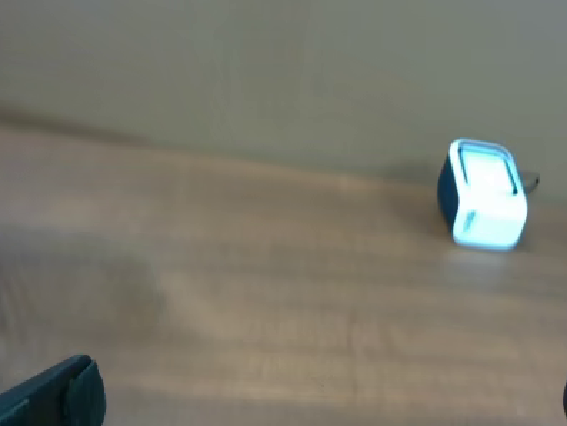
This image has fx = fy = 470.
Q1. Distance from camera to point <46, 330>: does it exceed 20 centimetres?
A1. yes

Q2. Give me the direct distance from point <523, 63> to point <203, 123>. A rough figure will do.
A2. 44 centimetres

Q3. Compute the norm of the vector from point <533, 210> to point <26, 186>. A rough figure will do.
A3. 66 centimetres

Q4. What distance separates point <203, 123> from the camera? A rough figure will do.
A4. 65 centimetres

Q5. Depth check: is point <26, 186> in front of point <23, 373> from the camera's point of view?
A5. no

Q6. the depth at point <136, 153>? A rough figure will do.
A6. 63 centimetres

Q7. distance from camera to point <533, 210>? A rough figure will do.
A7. 65 centimetres

